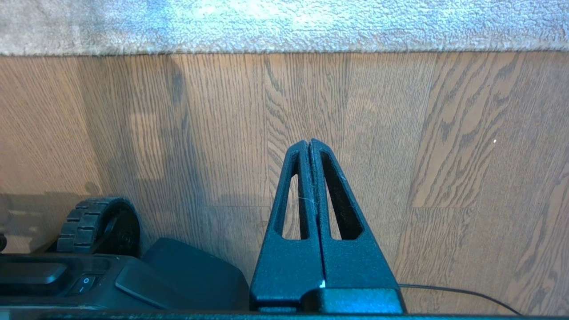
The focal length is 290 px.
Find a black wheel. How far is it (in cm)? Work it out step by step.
Position in the image: (101, 228)
Opposite edges: (63, 224), (139, 226)
Span in pixels = √((139 - 63)² + (226 - 224)²) = 76 px
True span ≈ 12.2 cm
Distance = focal length · true span / span in pixels = 290 · 12.2 / 76 = 46.6 cm
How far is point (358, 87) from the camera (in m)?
0.43
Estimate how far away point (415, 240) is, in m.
0.55
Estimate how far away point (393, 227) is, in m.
0.53
